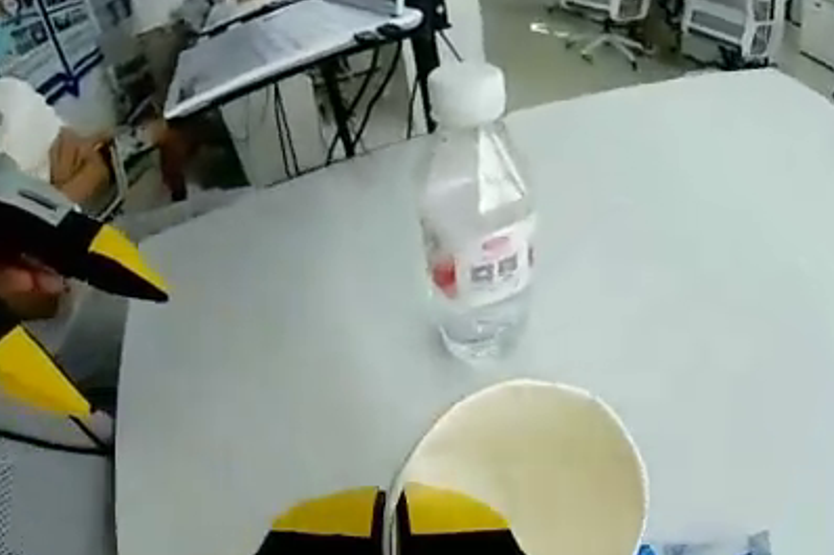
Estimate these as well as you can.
Q1. narrower than 4 in, the bottle? Format: JSON
A1. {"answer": true}

Q2. Find the depth of the paper cup. Give it in inches. Format: JSON
A2. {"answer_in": 4.3}

Q3. At what distance from the camera does the bottle appear, in inches? Format: JSON
A3. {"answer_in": 7.3}

